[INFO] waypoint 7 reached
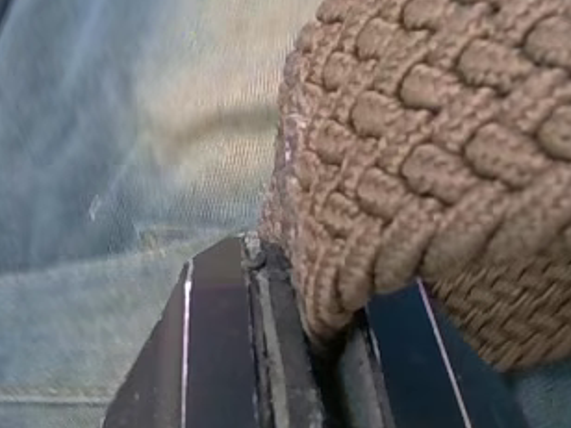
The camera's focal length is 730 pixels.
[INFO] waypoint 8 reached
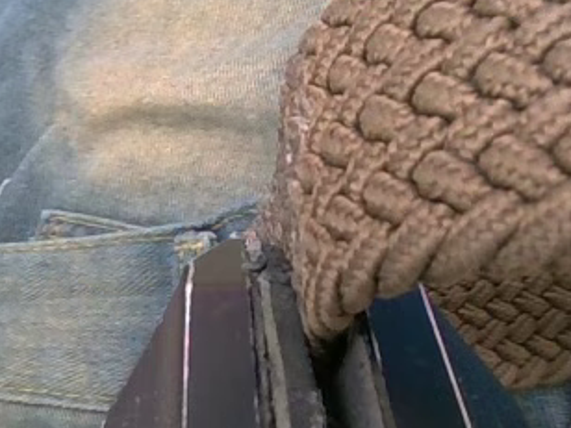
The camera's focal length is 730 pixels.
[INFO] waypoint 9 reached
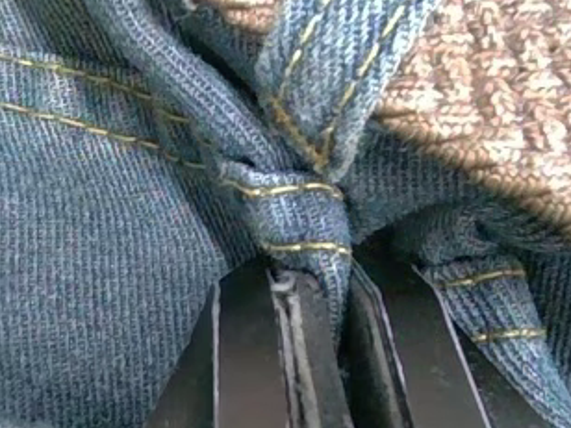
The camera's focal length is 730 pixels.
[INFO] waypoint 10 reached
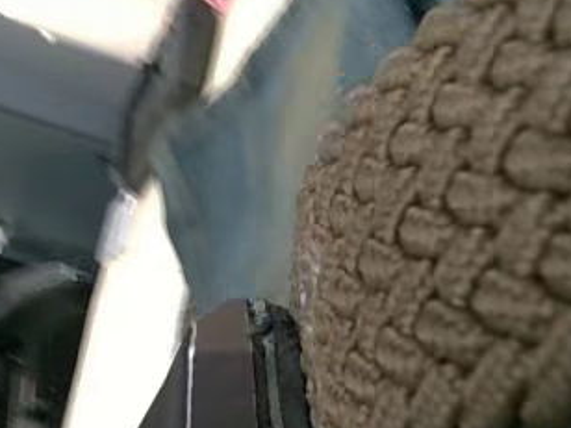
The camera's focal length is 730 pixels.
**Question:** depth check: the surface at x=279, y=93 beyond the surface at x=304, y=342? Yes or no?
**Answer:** Yes.

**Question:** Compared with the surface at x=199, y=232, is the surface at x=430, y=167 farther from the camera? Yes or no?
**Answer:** No.

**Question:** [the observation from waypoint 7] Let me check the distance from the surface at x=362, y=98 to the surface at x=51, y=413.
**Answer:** 14.1 centimeters.

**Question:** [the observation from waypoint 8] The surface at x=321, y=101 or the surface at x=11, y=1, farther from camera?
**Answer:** The surface at x=11, y=1.

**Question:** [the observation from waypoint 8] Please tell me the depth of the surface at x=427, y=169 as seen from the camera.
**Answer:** 6.5 centimeters.

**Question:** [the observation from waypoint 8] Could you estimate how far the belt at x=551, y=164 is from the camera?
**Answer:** 6.2 centimeters.

